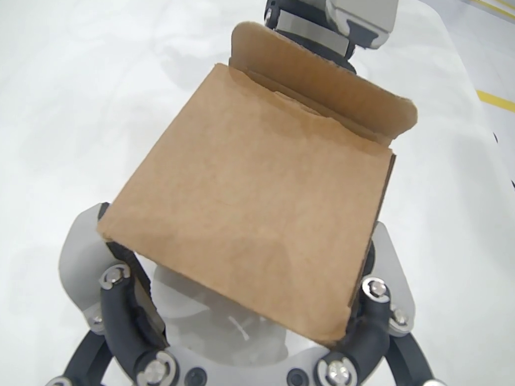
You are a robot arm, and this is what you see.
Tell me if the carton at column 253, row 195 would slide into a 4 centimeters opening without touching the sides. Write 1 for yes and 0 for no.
0
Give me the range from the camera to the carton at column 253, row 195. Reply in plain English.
The z-distance from the camera to the carton at column 253, row 195 is 3.2 inches.
